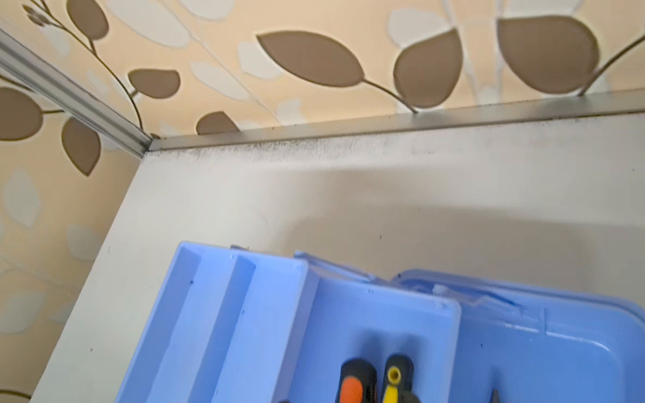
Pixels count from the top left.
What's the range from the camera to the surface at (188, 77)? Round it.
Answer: Approx. 19 in
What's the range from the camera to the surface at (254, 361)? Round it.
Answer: Approx. 9 in
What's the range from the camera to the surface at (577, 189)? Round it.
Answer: Approx. 11 in
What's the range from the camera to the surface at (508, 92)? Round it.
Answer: Approx. 14 in
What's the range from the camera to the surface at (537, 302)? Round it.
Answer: Approx. 8 in
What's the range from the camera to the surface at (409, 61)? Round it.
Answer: Approx. 14 in
